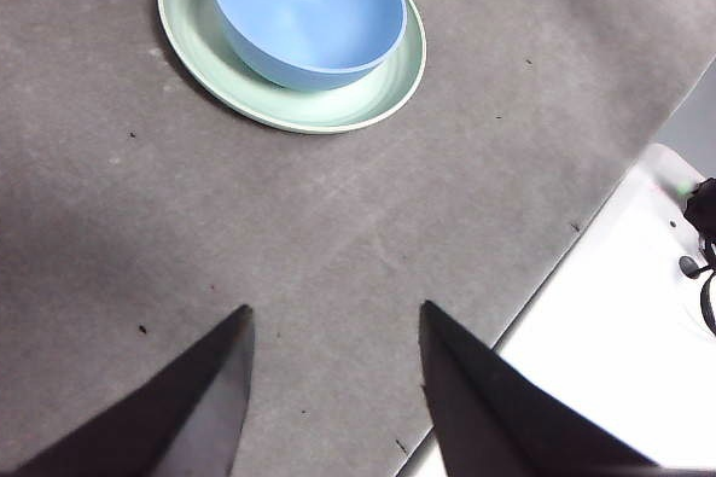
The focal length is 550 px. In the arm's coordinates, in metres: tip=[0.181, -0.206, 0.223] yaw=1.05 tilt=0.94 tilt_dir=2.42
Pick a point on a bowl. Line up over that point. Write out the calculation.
Bowl: at (306, 0)
Spot straight below the gripper: (239, 440)
Error right in the image: about 0.020 m
Error up in the image: about 0.316 m
Image right, in the arm's axes = (cos(yaw), sin(yaw)) = (cos(1.05), sin(1.05)) = (0.498, 0.867)
Image up, in the arm's axes = (-sin(yaw), cos(yaw)) = (-0.867, 0.498)
Move = error right * image right + error up * image up = 0.020 * (0.498, 0.867) + 0.316 * (-0.867, 0.498) = (-0.264, 0.175) m
Goal = tip + move = (0.181, -0.206) + (-0.264, 0.175) = (-0.083, -0.031) m
Length of the move = sqrt((-0.264)^2 + 0.175^2) = 0.317 m
Already lined up (within 0.02 m)? 0.317 >= 0.02, so no
